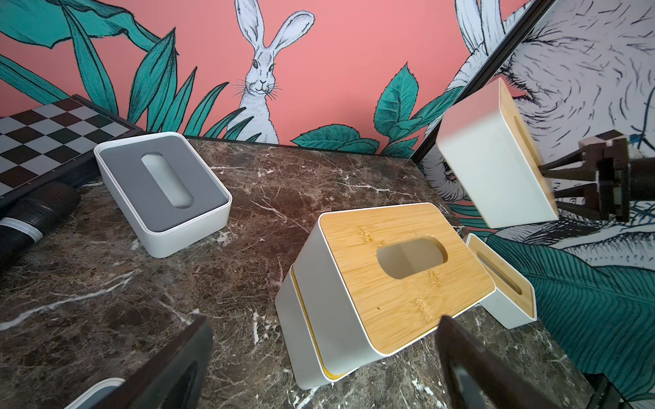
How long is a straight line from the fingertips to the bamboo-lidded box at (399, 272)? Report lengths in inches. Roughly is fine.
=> Roughly 6 inches.
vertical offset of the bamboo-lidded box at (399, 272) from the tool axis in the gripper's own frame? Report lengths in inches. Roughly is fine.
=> Down 3 inches.
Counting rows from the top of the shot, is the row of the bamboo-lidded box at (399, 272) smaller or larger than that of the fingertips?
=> Smaller.
